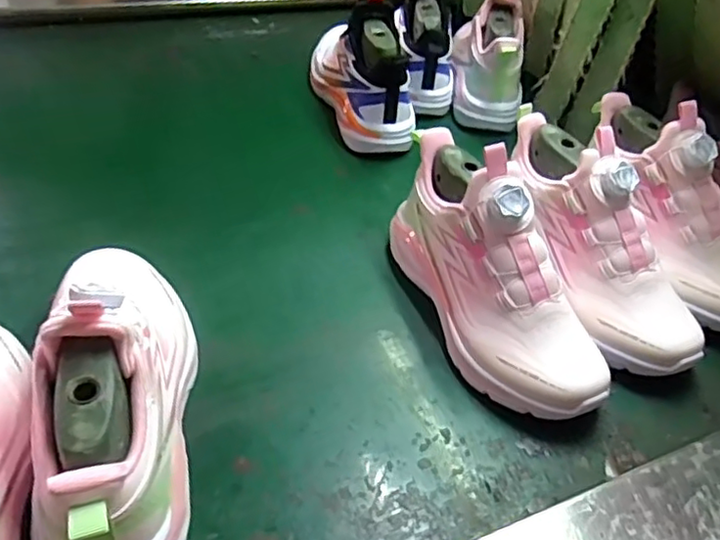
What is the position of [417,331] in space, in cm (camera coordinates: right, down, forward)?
(4.9, 5.2, 53.6)

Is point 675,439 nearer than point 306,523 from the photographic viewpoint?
No

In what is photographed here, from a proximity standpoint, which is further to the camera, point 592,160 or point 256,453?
point 592,160

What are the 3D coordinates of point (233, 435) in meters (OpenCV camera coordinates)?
(-0.088, 0.116, 0.449)

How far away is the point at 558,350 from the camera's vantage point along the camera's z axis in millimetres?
464

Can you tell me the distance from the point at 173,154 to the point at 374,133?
21.0 centimetres

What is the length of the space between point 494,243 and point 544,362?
0.10 metres

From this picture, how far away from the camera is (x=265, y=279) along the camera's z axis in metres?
0.56

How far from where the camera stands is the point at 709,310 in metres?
0.53

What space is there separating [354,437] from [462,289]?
14.4 centimetres

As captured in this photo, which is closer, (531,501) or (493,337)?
(531,501)

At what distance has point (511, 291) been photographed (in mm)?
475

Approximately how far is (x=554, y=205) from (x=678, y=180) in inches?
4.80

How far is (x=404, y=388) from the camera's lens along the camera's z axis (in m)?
0.49

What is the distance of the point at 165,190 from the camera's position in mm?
618

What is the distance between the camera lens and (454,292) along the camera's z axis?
0.51 metres

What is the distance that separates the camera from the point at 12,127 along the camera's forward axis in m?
0.68

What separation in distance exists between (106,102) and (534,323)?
1.708 ft

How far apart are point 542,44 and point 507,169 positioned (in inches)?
13.54

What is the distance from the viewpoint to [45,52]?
2.562 feet

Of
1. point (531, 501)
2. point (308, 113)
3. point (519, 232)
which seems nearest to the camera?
point (531, 501)

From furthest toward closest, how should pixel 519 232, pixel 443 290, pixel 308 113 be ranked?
pixel 308 113, pixel 443 290, pixel 519 232

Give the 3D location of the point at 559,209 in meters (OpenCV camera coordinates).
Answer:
(0.173, -0.052, 0.536)
